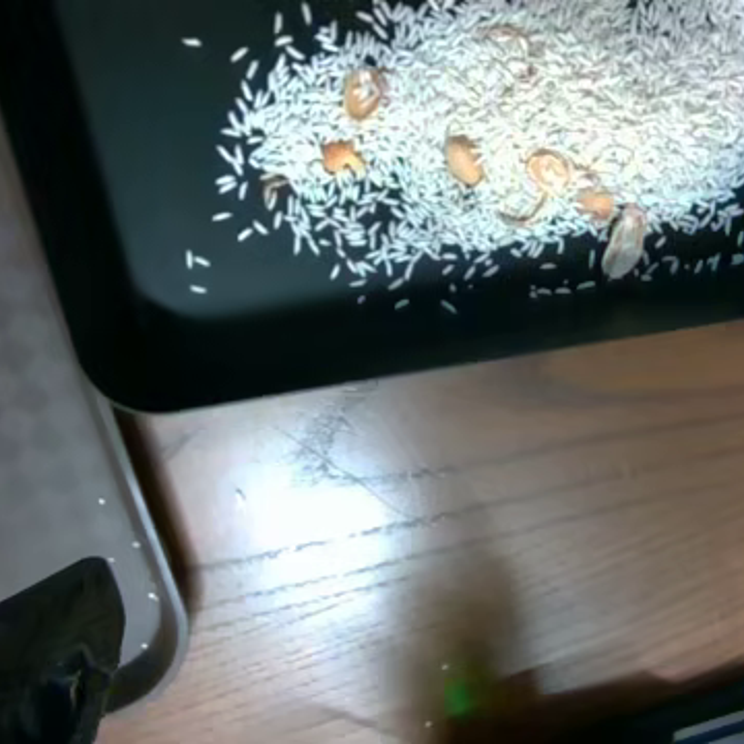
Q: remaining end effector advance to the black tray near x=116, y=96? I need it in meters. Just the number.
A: 0.180
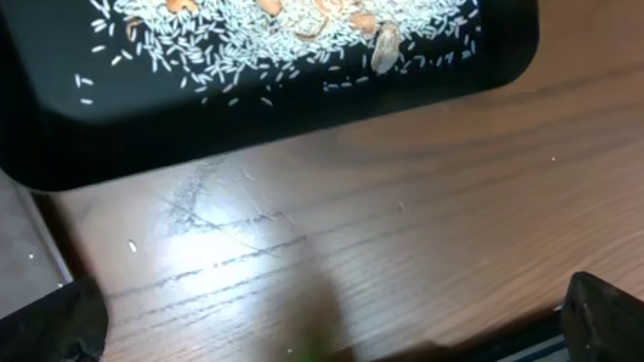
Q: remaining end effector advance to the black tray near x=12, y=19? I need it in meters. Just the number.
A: 0.164
